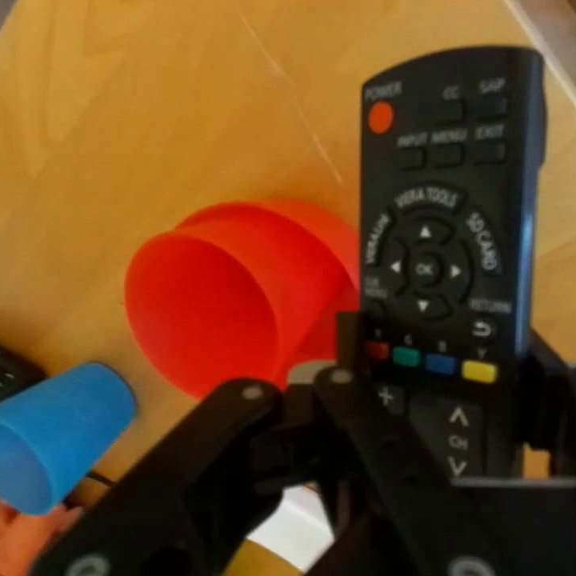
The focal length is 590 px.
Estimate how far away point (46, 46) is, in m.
0.321
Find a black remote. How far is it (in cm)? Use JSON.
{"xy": [453, 106], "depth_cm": 13.0}
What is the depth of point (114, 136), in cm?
32.5
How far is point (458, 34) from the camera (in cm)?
23.2
